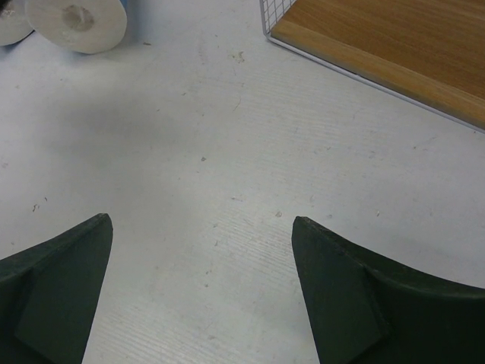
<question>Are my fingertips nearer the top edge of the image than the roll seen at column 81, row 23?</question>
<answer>no</answer>
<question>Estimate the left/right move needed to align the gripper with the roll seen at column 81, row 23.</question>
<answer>0.145m to the left</answer>
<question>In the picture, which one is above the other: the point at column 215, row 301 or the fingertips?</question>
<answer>the fingertips</answer>
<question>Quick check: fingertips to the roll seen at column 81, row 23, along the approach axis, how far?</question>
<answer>0.307m</answer>
